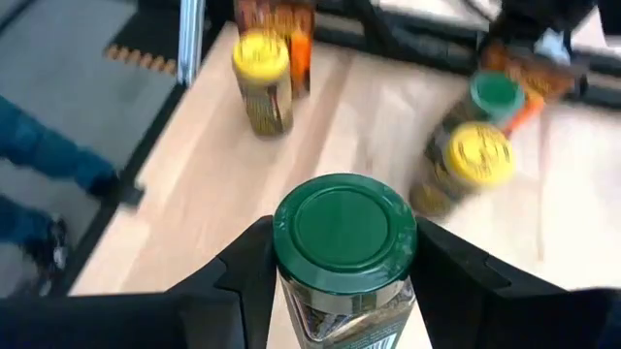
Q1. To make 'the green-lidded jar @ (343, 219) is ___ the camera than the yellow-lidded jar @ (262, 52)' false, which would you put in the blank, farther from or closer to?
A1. farther from

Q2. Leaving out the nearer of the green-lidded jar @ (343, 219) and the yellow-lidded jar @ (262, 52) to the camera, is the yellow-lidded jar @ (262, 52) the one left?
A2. yes

